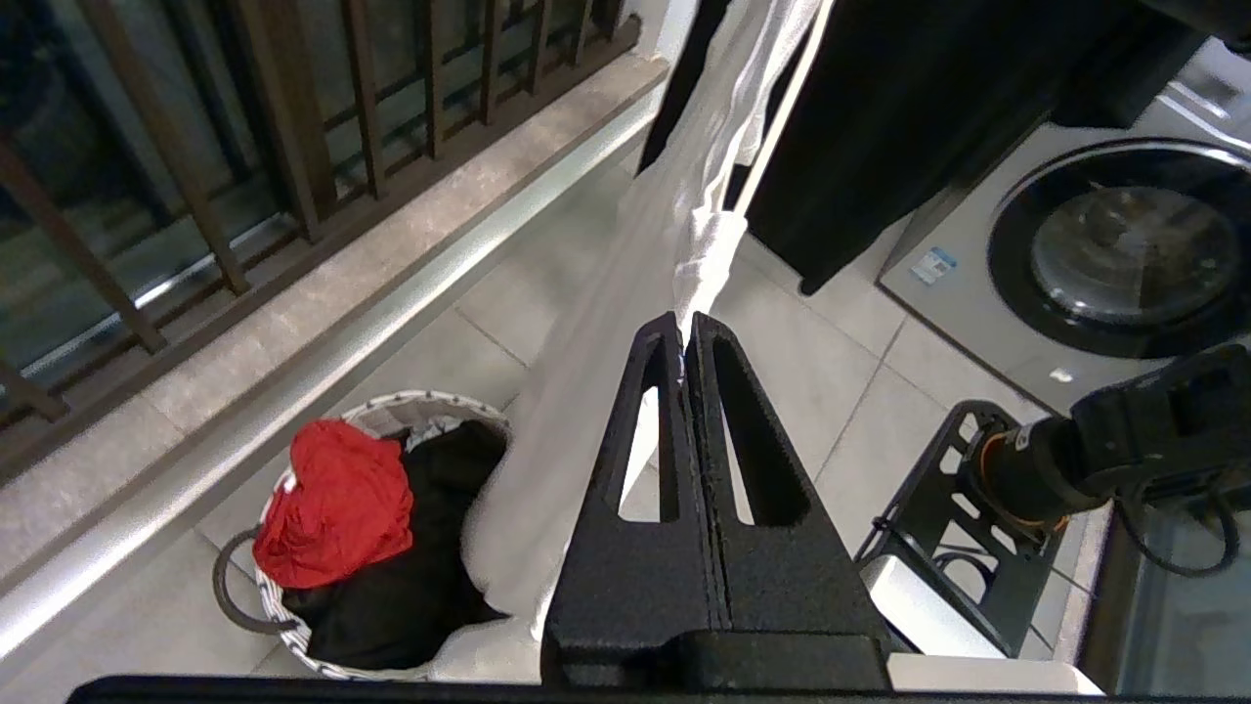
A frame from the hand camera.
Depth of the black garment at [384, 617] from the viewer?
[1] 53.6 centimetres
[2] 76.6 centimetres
2
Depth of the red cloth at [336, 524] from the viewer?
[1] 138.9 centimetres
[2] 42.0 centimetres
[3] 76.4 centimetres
3
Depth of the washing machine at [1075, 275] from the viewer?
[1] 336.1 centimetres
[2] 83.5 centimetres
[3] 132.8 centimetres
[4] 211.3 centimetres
3
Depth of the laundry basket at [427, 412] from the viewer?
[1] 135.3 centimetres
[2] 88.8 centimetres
2
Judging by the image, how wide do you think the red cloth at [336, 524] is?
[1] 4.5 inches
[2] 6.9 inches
2
